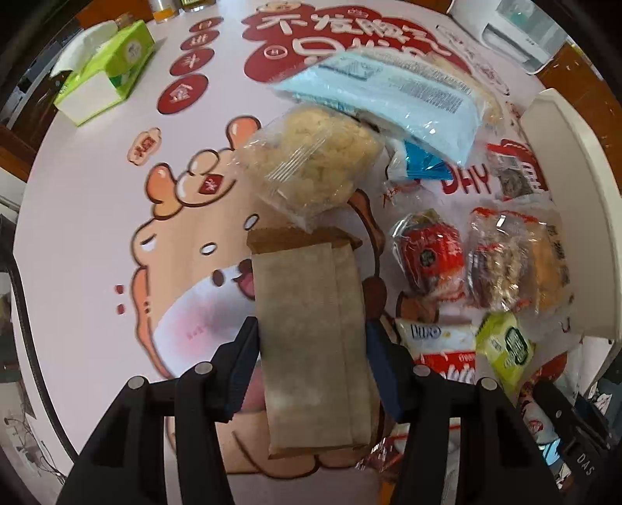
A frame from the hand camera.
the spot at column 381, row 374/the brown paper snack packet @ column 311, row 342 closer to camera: spot at column 381, row 374
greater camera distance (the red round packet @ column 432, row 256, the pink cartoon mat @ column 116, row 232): pink cartoon mat
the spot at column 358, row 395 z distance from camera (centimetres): 10.5
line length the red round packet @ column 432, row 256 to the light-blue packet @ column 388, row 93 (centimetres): 10.9
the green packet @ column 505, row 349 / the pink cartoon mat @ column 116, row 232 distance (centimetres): 30.7
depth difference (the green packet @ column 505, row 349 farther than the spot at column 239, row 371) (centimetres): 4.2
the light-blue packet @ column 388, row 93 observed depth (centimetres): 12.2
